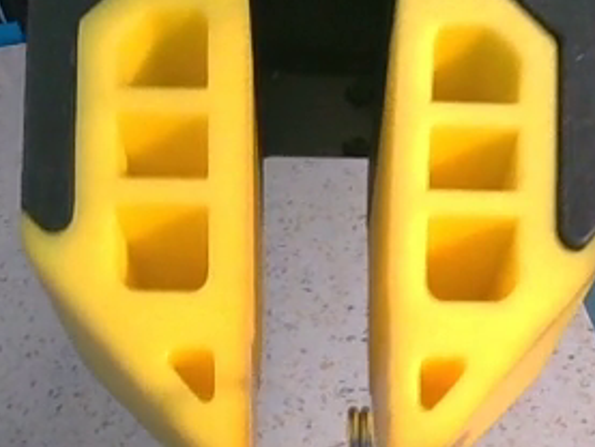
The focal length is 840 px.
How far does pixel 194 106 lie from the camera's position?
97 mm

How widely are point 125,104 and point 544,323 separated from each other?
0.174 ft

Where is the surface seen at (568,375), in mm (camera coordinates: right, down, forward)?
(103, 57, 309)

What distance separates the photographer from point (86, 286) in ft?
0.301

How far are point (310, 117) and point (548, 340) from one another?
0.234 feet

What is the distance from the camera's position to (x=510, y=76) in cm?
10.0

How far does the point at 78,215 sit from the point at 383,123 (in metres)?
0.039

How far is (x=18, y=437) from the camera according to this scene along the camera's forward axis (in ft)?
1.102

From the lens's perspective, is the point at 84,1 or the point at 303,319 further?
the point at 303,319

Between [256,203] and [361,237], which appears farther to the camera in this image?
[361,237]

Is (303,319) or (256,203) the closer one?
(256,203)

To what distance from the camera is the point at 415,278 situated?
0.092 m

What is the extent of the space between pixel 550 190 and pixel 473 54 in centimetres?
2.0

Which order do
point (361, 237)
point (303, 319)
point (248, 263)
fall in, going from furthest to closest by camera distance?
point (361, 237) > point (303, 319) > point (248, 263)

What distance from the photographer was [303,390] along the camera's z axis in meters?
0.328

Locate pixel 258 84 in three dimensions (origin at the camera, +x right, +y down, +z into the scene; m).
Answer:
(-0.006, -0.024, 0.146)

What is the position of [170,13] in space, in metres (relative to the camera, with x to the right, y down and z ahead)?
(-0.015, -0.025, 0.100)

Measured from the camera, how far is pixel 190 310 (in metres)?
0.091

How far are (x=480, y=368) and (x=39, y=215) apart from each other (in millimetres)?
51

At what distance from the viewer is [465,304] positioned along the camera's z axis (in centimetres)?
9.2

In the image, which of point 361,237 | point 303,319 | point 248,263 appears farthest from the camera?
point 361,237

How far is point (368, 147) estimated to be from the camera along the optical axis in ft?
0.518
